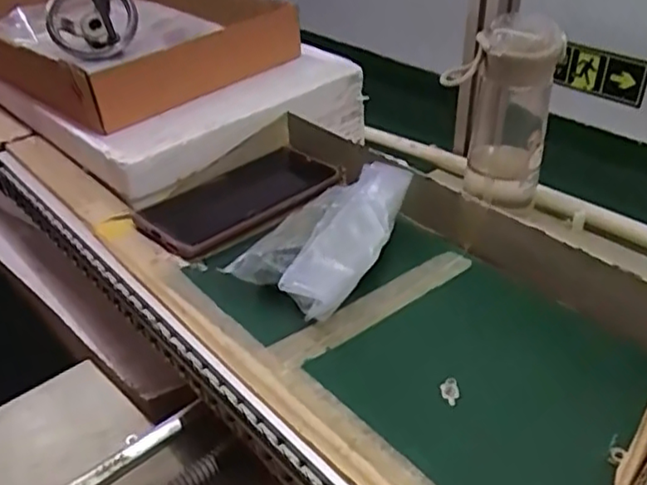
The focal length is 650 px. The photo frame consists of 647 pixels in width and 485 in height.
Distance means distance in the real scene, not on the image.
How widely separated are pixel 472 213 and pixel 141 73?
1.226 feet

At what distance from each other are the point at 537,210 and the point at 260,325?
36.9cm

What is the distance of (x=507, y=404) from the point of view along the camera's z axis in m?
0.454

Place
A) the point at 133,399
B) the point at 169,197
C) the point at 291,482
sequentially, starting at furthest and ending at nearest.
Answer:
the point at 169,197
the point at 133,399
the point at 291,482

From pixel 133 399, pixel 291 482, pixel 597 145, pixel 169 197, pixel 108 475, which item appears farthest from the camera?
pixel 597 145

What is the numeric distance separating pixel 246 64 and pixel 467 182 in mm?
285

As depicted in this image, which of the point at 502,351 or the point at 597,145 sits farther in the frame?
the point at 597,145

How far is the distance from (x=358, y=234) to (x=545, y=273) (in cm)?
13.2

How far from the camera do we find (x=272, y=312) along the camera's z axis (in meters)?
0.453

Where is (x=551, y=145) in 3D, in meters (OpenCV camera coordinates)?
(0.627, -0.266, 1.782)

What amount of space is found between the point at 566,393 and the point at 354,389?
168 millimetres

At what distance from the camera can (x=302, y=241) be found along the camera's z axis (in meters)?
0.441

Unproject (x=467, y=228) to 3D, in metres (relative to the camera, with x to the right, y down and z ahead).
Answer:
(0.105, -0.010, 0.471)

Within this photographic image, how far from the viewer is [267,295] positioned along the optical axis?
447mm

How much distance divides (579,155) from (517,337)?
1523mm

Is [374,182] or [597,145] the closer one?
[374,182]

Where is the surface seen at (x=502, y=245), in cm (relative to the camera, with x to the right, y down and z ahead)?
(12.7, 0.2, 46.0)

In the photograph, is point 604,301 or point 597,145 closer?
point 604,301

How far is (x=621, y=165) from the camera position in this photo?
185.3cm

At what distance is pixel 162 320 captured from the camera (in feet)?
1.495

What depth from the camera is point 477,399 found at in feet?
1.467

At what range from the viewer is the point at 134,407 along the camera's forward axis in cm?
52.5

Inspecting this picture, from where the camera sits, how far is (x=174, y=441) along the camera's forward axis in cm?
45.9
